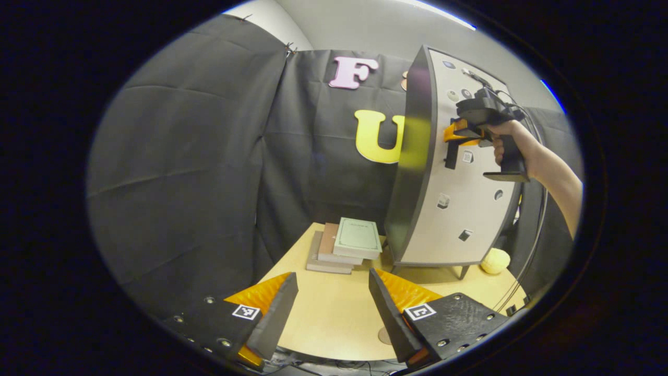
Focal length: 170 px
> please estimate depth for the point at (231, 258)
74.3 centimeters
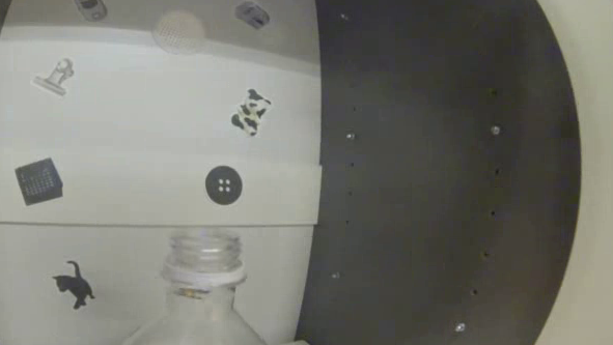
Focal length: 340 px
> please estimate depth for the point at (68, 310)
22.0 centimeters
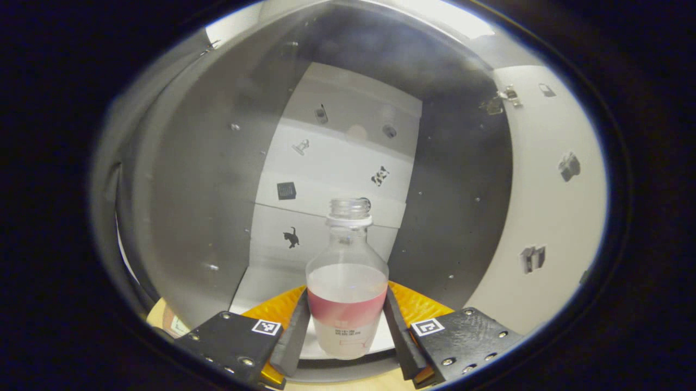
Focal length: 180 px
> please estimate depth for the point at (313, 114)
34.8 centimeters
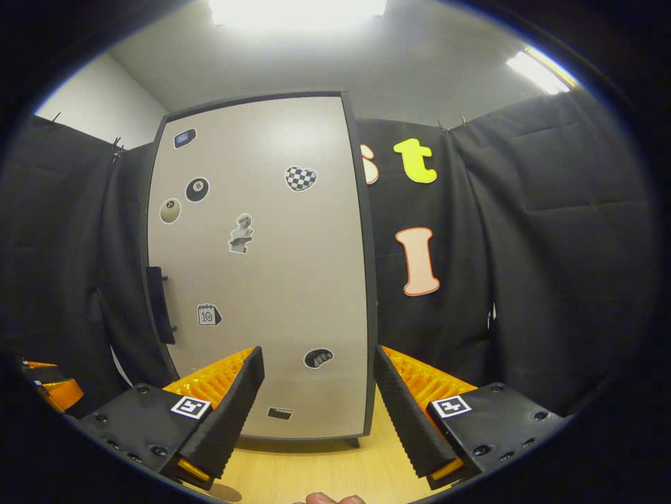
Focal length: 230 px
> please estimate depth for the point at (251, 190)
30.6 centimeters
